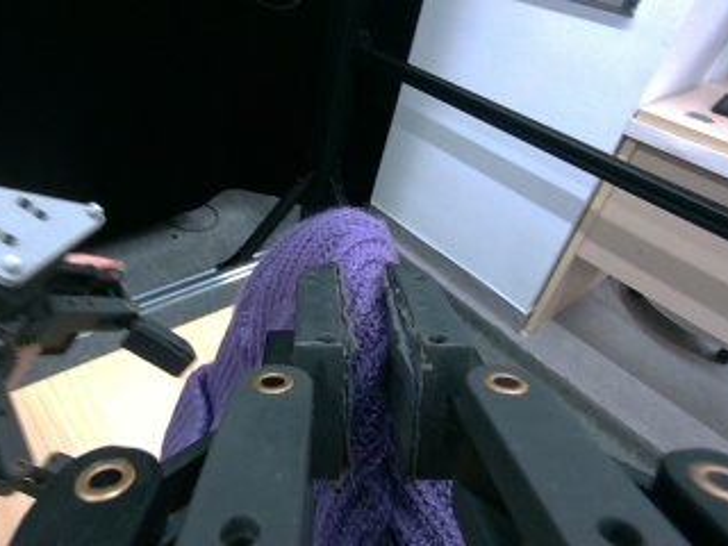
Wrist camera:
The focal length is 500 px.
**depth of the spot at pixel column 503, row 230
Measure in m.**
1.554m

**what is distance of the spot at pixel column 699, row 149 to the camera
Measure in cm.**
112.5cm

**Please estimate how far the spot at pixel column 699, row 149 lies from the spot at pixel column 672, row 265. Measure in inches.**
11.3in

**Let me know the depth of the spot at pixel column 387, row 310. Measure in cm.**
9.8cm

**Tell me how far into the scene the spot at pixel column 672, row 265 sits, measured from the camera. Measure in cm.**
126.8cm

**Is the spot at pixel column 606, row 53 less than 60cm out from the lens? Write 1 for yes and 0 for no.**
0

